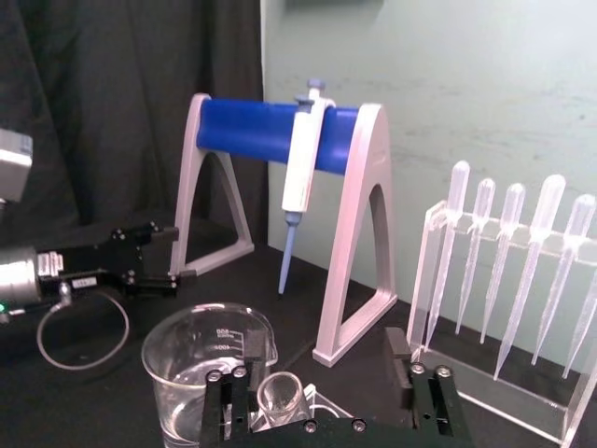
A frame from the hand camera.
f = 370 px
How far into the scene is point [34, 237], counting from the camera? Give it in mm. around 724 millimeters
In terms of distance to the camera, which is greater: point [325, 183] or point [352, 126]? point [325, 183]
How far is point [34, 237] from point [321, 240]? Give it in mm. around 662 millimeters
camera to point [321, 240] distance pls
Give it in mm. around 1027 millimeters
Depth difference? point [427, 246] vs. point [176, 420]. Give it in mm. around 97 millimeters
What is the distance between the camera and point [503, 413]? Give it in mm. around 350 millimeters
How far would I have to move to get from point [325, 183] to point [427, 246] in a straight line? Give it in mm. around 625 millimeters
